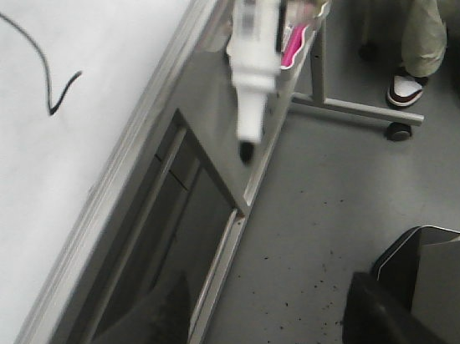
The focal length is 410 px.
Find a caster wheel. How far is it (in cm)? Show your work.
Location: (398, 133)
Opposite edges: (385, 132), (411, 132)
Apparent size = 411 − 385 = 26 px
Real size ≈ 6.9 cm
Distance from the camera = focal length × real size ÷ apparent size = 410 × 6.9 ÷ 26 = 108.8 cm
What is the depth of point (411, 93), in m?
1.169
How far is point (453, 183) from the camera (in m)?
1.103
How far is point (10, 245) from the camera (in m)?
0.247
